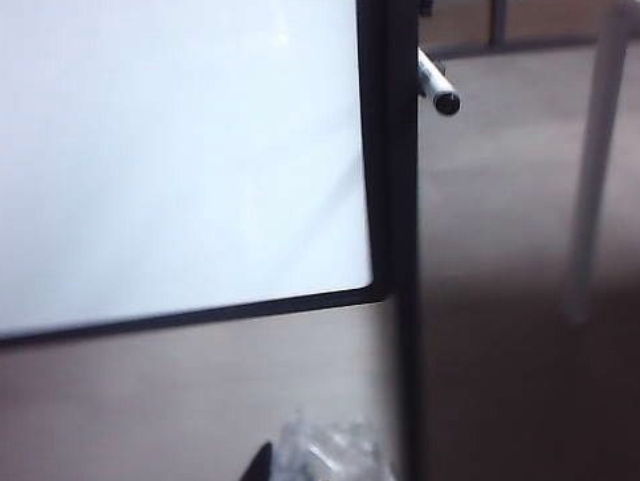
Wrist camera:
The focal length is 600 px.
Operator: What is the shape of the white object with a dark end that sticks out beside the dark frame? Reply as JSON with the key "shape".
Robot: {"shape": "cylinder"}
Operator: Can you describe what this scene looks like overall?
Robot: A bright white board with a dark frame fills the upper left, and a white pen-like object with a dark end sticks out beside its right edge. Behind it is a blurry greyish floor with a pale upright pole on the right. Something clear and shiny pokes in at the bottom edge.
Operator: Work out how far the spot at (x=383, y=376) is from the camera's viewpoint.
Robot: 1.43 meters
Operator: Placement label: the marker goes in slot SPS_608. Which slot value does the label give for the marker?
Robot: The label gives slot SPS_608 for the marker.
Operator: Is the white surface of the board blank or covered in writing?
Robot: Blank in the visible part
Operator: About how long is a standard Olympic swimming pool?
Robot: 50 metres
